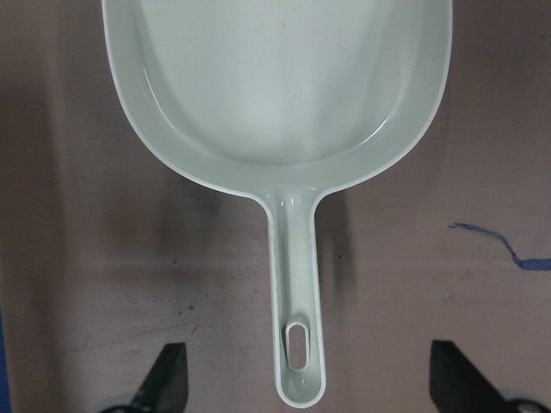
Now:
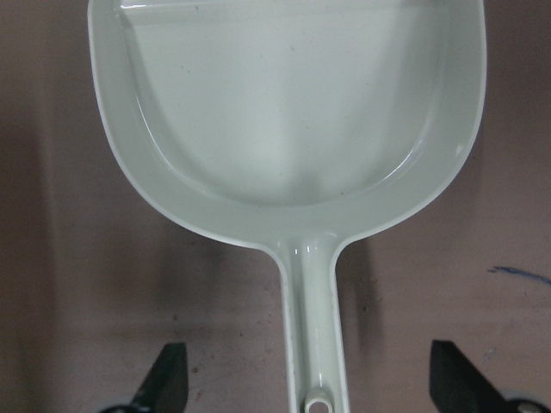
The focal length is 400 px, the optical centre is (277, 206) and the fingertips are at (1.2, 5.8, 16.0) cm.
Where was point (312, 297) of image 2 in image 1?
[294, 240]
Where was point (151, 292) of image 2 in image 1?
[153, 239]
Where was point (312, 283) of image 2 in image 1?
[294, 228]
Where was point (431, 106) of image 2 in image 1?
[404, 80]
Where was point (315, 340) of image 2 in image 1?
[295, 275]
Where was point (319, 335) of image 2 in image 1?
[299, 271]
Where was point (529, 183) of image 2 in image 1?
[488, 150]
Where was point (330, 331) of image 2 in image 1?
[308, 268]
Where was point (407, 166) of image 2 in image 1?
[381, 133]
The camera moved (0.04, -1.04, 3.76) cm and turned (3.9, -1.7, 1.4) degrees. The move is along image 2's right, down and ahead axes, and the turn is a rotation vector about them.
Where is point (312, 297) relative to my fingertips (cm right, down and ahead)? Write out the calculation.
Same point in image 1: (294, 240)
Lens distortion: small
With the camera's turn undone = (294, 240) rotated by (-3.9, 1.7, -1.4) degrees = (307, 267)
Disparity in y = 267 - 297 = -30 px
Pixels from centre = 267 - 206 = 61 px
Depth = (focal length × move down - pixels from centre × move ahead) / disparity = (400 × (-1.04) - 61 × 3.76) / (-30) = (-416 - 229.36) / (-30) = -645.36 / (-30) = 21.5 cm
Right of the camera = (x - centre x) × depth / focal length = (312 - 277) × 21.5 / 400 = 1.9 cm
Down from the camera = (y - centre y) × depth / focal length = (297 - 206) × 21.5 / 400 = 4.9 cm
Offset = (right, down, depth) - fingertips = (1.9, 4.9, 21.5) - (1.2, 5.8, 16.0) = (0.7, -0.9, 5.5) cm
Between the fingers? no
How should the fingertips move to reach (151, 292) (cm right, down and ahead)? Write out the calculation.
Same point in image 1: (153, 239)
Lens distortion: small
With the camera's turn undone = (153, 239) rotated by (-3.9, 1.7, -1.4) degrees = (166, 269)
Disparity in y = 269 - 292 = -23 px
Pixels from centre = 269 - 206 = 63 px
Depth = (focal length × move down - pixels from centre × move ahead) / disparity = (400 × (-1.04) - 63 × 3.76) / (-23) = (-416 - 236.88) / (-23) = -652.88 / (-23) = 28.4 cm
Right of the camera = (x - centre x) × depth / focal length = (151 - 277) × 28.4 / 400 = -8.9 cm
Down from the camera = (y - centre y) × depth / focal length = (292 - 206) × 28.4 / 400 = 6.1 cm
Offset = (right, down, depth) - fingertips = (-8.9, 6.1, 28.4) - (1.2, 5.8, 16.0) = (-10.1, 0.3, 12.4) cm
Between the fingers? no
